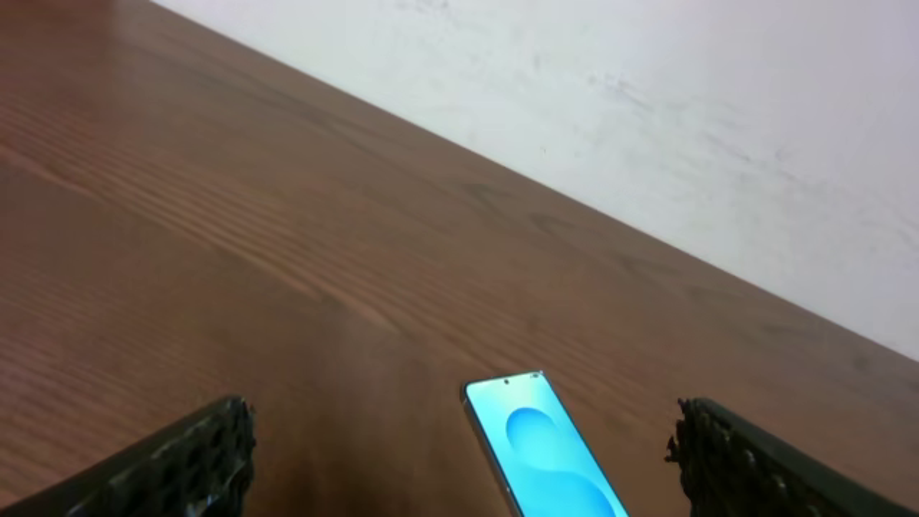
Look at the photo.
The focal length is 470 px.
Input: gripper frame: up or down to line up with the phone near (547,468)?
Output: Down
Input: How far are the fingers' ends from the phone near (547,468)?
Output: Approximately 8.2 inches
